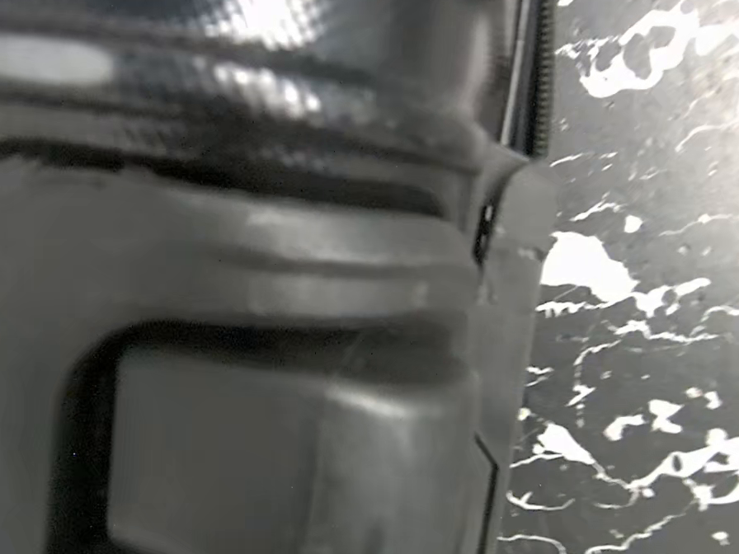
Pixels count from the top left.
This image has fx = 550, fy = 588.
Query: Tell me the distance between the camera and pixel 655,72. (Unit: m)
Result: 0.226
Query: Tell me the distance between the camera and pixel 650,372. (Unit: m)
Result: 0.241
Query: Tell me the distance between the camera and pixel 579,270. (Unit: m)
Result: 0.242
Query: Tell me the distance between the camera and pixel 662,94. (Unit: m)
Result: 0.227
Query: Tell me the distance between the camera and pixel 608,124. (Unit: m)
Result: 0.232
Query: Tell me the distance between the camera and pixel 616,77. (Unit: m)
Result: 0.229
